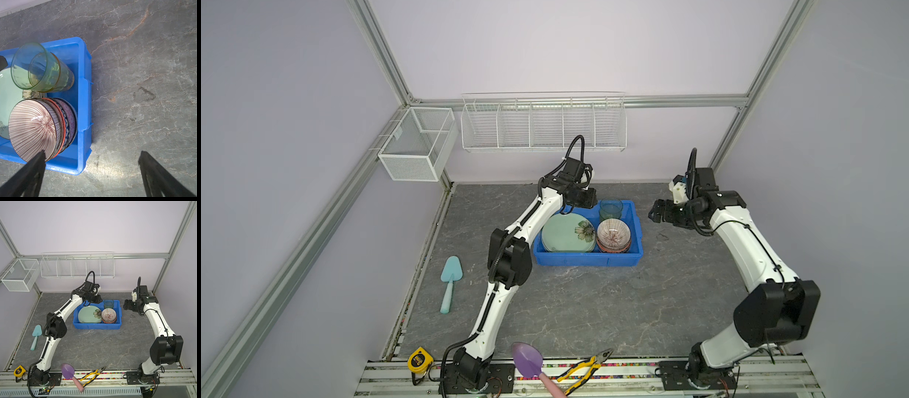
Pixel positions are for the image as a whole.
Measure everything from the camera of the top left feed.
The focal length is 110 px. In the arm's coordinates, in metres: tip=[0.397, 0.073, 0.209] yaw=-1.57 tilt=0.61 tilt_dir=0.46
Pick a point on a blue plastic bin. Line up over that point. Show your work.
Blue plastic bin: at (85, 68)
Spot straight below the gripper: (113, 121)
Offset right in the image ~ -0.045 m
Offset up in the image ~ 0.108 m
Image right, in the arm's axes = (cos(yaw), sin(yaw)) = (cos(-1.57), sin(-1.57)) = (0.001, -1.000)
Image up, in the arm's axes = (-sin(yaw), cos(yaw)) = (1.000, 0.001)
Move = offset right * image right + offset up * image up = -0.045 * (0.001, -1.000) + 0.108 * (1.000, 0.001) = (0.108, 0.045) m
Target = tip + move = (0.397, 0.073) + (0.108, 0.045) = (0.505, 0.118) m
Distance to move = sqrt(0.108**2 + 0.045**2) = 0.117 m
Already lined up (within 0.02 m)? 0.117 >= 0.02, so no
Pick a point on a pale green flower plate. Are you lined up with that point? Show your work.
Pale green flower plate: at (4, 92)
Spot straight below the gripper: (113, 121)
Offset right in the image ~ -0.333 m
Offset up in the image ~ 0.077 m
Image right, in the arm's axes = (cos(yaw), sin(yaw)) = (cos(-1.57), sin(-1.57)) = (0.001, -1.000)
Image up, in the arm's axes = (-sin(yaw), cos(yaw)) = (1.000, 0.001)
Move = offset right * image right + offset up * image up = -0.333 * (0.001, -1.000) + 0.077 * (1.000, 0.001) = (0.077, 0.333) m
Target = tip + move = (0.397, 0.073) + (0.077, 0.333) = (0.474, 0.406) m
Distance to move = sqrt(0.077**2 + 0.333**2) = 0.342 m
Lined up (within 0.02 m)? 0.342 >= 0.02, so no
